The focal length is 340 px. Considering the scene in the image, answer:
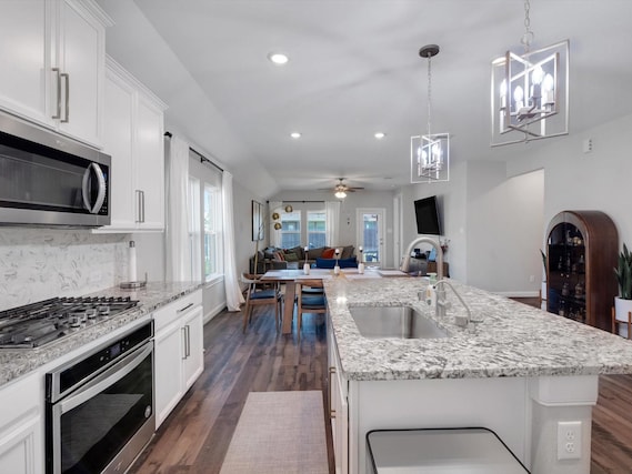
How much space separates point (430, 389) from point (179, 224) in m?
3.15

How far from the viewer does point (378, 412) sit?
108cm

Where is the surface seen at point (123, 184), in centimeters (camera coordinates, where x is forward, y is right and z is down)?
(221, -122, -33)

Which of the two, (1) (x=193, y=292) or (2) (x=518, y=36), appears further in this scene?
(1) (x=193, y=292)

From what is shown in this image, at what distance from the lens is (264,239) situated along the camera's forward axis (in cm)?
1004

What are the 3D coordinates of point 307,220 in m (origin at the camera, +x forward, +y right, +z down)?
(10.75, -0.26, -0.53)

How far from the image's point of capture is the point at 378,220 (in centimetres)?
1069

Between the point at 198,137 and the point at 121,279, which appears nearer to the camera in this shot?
the point at 121,279

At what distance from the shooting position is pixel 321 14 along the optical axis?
2004mm

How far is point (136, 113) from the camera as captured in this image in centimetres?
234

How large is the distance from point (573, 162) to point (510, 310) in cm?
412

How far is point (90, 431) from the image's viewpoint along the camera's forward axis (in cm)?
146

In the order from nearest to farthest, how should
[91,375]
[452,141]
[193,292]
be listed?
[91,375] → [193,292] → [452,141]

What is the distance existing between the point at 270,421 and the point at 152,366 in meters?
0.89

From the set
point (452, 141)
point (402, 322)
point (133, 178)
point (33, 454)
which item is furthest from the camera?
point (452, 141)

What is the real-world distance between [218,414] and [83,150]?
1918 millimetres

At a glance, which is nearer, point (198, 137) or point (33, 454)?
point (33, 454)

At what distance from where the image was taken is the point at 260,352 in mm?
3722

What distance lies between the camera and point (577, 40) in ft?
7.34

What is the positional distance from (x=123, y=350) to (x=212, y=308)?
358 centimetres

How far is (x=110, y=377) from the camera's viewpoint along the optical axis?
157cm

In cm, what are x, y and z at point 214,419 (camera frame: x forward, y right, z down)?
(241, -71, 128)

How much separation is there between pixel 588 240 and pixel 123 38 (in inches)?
190
